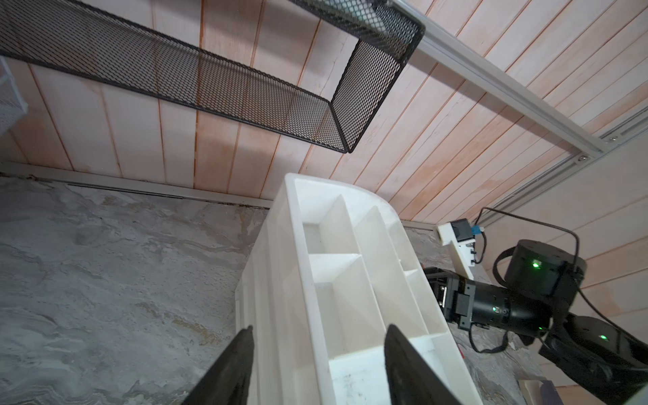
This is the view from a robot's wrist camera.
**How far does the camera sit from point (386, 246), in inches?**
About 9.8 in

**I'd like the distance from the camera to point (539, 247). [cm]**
About 29.3 cm

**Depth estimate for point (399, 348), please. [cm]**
About 7.8 cm

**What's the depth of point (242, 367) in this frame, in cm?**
About 8.0 cm

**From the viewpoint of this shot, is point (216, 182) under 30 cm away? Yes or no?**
No

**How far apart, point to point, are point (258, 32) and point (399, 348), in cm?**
About 35.5 cm

